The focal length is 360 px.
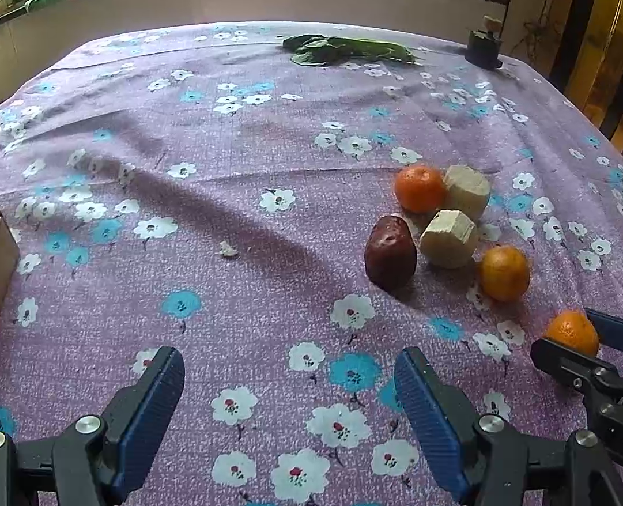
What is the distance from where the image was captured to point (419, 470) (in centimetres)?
13.1

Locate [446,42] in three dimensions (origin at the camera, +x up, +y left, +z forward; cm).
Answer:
(39.0, -25.7, 54.3)

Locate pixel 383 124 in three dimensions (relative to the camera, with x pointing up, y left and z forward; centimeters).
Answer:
(11.9, -6.8, 31.0)

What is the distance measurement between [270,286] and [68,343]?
0.119 m

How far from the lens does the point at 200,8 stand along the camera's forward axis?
0.962 m

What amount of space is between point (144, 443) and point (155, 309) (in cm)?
11.1

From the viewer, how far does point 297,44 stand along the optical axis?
43.3cm

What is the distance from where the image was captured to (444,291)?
7.72 inches

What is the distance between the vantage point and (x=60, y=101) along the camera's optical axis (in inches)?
13.30

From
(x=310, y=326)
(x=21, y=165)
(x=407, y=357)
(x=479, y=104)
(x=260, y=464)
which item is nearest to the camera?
(x=407, y=357)

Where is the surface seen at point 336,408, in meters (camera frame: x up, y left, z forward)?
(-0.071, -0.012, 0.151)

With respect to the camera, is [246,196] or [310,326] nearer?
[310,326]

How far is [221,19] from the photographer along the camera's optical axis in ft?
3.305

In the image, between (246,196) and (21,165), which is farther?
(21,165)

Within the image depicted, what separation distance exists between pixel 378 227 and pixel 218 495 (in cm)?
15.8

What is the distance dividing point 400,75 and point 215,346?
0.401 metres

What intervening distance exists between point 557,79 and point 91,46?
1558 millimetres

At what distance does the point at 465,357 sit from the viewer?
0.160m

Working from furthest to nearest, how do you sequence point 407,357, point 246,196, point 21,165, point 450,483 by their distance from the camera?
point 21,165
point 246,196
point 407,357
point 450,483

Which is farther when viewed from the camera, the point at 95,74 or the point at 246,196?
the point at 95,74

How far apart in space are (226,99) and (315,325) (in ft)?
0.858

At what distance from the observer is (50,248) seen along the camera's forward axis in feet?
0.641

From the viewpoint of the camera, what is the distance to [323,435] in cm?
14.1
